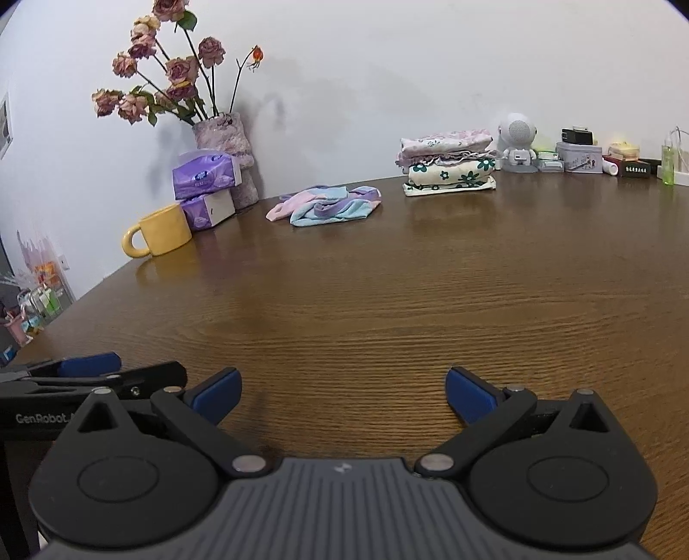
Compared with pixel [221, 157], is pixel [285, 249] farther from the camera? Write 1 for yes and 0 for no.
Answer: 0
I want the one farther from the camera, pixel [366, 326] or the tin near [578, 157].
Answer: The tin near [578, 157].
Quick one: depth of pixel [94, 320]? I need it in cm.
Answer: 34.6 centimetres.
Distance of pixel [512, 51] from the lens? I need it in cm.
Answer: 50.2 centimetres.
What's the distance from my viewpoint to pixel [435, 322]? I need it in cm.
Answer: 21.0 centimetres.
